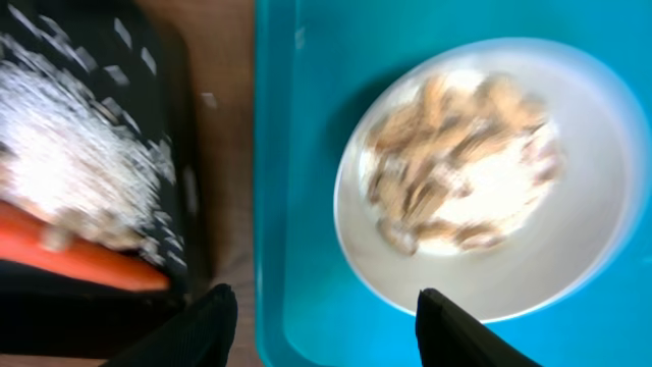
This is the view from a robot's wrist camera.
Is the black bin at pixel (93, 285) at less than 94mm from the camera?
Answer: no
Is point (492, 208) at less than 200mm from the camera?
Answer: yes
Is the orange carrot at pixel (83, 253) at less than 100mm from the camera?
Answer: no
